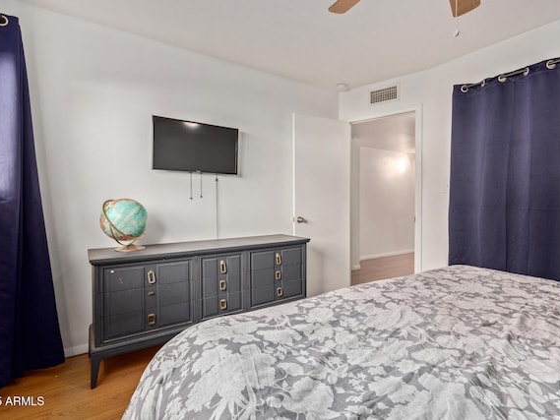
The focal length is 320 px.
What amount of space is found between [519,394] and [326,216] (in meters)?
2.90

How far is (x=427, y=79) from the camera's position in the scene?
10.2ft

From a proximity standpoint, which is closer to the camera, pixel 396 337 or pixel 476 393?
pixel 476 393

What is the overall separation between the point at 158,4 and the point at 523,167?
2.87 m

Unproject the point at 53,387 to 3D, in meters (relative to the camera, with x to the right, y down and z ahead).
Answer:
(-1.41, 1.11, 2.03)

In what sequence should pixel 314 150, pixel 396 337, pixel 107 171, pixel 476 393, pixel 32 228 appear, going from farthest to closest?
pixel 314 150 > pixel 107 171 > pixel 32 228 > pixel 396 337 > pixel 476 393

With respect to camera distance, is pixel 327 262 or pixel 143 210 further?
pixel 327 262

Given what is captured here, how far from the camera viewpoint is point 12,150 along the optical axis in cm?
195

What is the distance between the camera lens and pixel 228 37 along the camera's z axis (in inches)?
101

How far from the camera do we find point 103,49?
2476 mm

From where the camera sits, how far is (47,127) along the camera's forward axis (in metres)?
2.32

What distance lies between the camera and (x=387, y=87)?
3409 millimetres

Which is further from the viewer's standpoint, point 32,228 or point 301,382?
point 32,228

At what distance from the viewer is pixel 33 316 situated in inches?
84.0

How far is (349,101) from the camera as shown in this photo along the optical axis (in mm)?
3773

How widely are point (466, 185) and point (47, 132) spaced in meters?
3.33

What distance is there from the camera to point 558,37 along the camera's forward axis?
2.26 m

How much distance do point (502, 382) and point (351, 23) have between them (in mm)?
2356

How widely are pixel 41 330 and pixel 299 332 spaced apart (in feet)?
6.55

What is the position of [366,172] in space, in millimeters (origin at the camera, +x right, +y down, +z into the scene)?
(1678, -721, 6068)

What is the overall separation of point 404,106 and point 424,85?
0.27 metres

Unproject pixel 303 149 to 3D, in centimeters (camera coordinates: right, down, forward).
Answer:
(26, -66, 345)

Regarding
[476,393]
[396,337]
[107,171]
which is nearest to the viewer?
[476,393]
